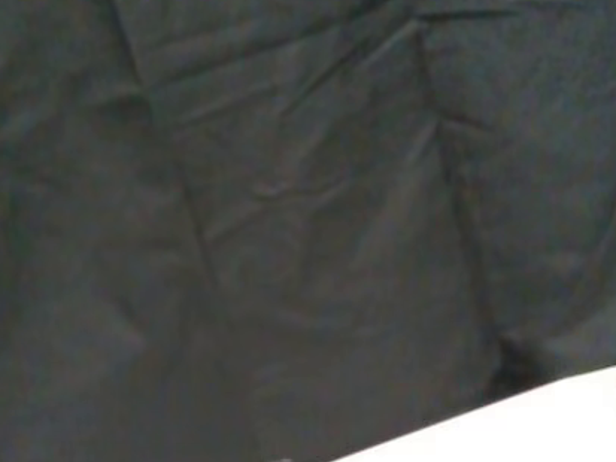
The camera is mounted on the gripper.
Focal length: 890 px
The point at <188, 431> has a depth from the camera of 0.550 m.
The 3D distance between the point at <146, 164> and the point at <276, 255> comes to 0.096 m.
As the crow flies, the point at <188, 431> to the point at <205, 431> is 0.010 m.
